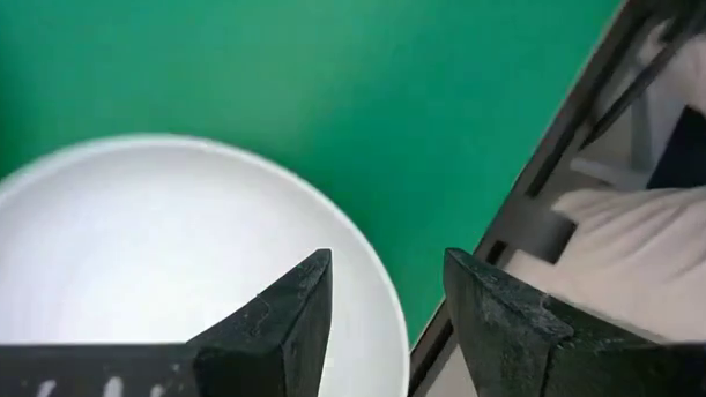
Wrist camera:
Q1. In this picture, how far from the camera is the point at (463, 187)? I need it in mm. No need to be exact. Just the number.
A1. 202

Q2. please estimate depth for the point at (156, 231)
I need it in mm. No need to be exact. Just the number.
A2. 184

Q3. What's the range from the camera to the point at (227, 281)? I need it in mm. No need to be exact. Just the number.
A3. 192

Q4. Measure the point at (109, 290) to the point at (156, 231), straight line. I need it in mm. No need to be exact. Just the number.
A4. 41

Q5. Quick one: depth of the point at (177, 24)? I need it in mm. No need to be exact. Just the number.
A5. 166

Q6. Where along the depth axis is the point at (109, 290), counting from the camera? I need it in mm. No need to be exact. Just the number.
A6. 189

